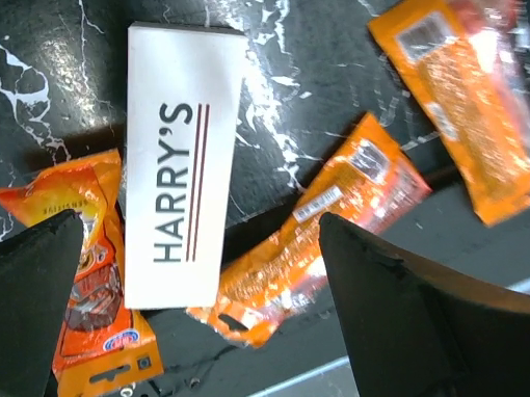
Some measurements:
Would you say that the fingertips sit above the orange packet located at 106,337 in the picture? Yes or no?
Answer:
yes
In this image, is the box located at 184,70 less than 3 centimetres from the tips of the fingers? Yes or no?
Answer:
no
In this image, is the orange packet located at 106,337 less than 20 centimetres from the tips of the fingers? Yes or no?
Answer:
yes
